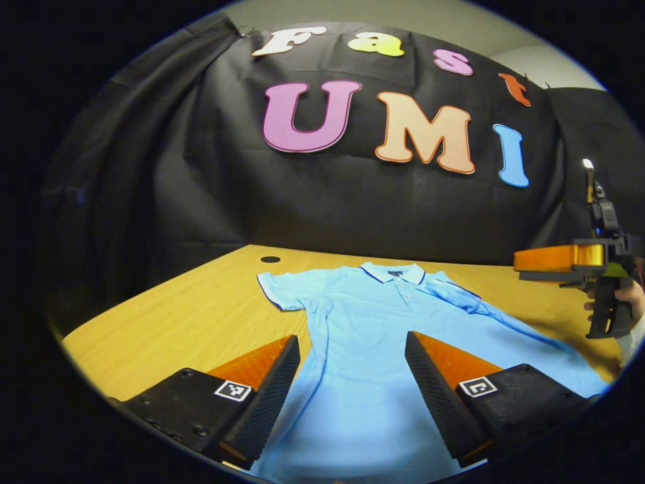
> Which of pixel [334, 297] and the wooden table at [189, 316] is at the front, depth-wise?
the wooden table at [189, 316]
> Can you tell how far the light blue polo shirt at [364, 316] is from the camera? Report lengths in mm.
288 mm
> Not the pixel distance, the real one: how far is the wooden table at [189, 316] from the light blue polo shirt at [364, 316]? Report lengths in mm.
255 mm
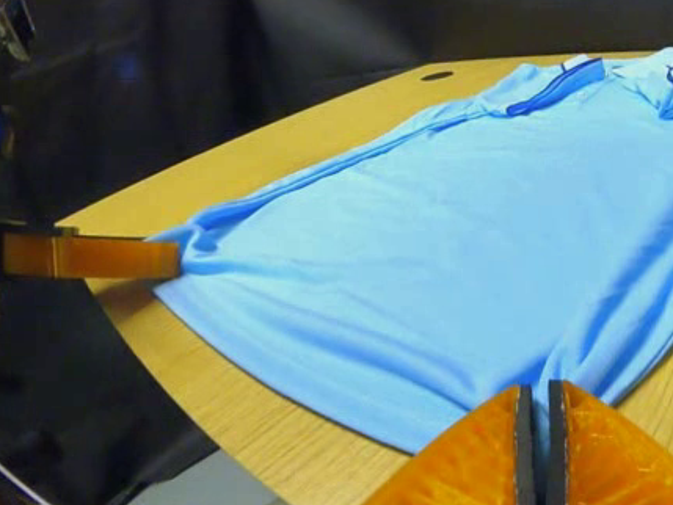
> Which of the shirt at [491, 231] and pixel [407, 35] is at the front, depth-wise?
the shirt at [491, 231]
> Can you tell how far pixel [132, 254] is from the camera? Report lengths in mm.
329 mm
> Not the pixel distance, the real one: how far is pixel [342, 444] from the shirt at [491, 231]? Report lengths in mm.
157 mm
